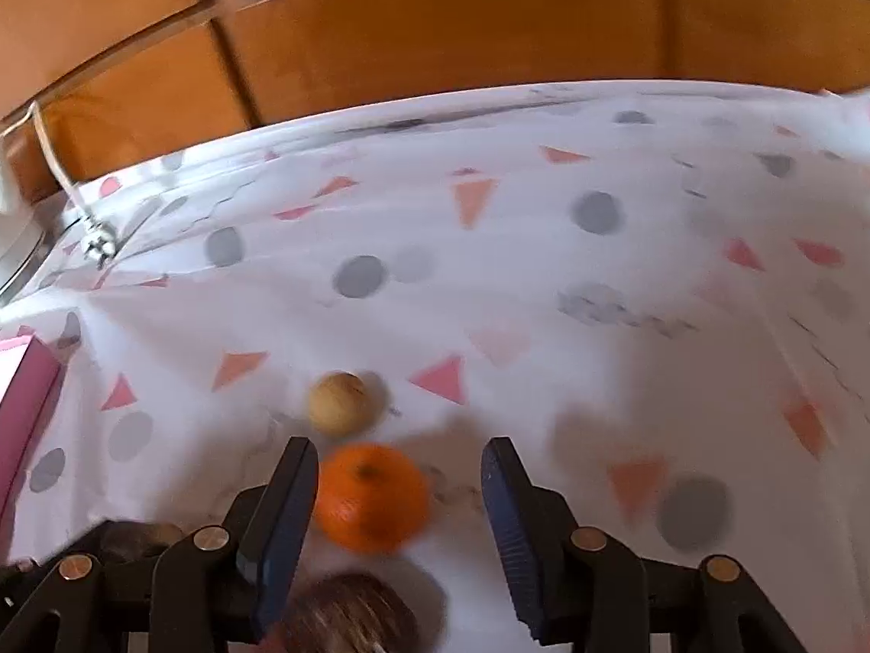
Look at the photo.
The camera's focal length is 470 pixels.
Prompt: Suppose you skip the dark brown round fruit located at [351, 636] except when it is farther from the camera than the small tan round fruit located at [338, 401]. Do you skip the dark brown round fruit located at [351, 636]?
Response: yes

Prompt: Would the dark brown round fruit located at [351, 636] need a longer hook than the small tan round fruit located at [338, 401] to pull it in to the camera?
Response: no

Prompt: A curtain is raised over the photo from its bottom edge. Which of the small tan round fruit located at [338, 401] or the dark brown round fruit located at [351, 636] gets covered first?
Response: the dark brown round fruit

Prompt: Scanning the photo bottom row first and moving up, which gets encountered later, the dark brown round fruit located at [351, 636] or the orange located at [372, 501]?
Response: the orange

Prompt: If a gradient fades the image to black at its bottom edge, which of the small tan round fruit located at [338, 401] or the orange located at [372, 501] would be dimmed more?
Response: the orange

